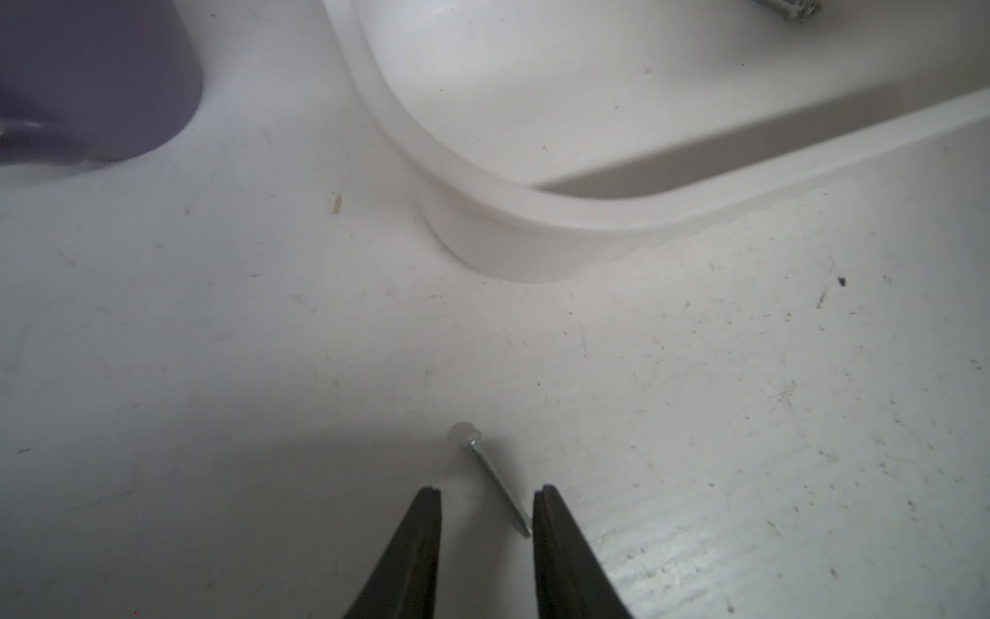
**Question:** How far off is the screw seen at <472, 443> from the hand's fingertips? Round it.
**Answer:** 0.02 m

